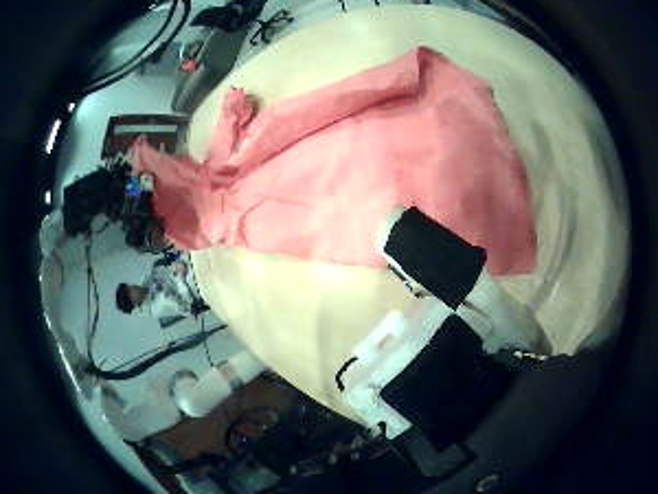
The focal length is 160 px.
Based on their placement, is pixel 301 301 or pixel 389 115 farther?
pixel 301 301

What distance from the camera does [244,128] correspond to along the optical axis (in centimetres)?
22.8

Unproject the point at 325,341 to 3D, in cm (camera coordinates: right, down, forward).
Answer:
(-0.5, 14.7, 23.6)

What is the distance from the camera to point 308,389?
306 mm

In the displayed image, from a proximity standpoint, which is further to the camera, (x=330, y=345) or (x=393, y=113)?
(x=330, y=345)

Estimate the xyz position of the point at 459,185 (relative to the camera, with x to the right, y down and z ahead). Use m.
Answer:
(0.100, -0.046, 0.100)

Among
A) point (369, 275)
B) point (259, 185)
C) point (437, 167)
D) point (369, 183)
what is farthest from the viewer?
point (259, 185)

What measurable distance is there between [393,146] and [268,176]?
15.9 cm

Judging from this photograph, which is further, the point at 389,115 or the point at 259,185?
the point at 259,185

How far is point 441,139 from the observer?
0.098 metres

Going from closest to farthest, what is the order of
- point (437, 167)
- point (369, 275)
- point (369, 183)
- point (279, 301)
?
point (437, 167) < point (369, 183) < point (369, 275) < point (279, 301)

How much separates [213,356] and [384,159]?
221.0cm

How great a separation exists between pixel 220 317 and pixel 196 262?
0.773 feet

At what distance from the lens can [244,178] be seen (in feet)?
0.754

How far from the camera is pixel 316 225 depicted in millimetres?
183

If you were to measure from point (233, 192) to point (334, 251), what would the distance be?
0.670 ft

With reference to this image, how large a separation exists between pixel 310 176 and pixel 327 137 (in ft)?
0.153

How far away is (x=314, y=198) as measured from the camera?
17.8 cm

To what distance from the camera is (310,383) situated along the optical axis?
29.3cm

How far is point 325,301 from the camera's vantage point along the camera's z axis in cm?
21.8

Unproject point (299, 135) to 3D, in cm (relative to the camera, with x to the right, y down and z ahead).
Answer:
(-3.6, -13.5, 17.4)

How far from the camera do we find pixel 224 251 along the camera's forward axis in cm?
35.7

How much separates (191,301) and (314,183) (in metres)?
1.627
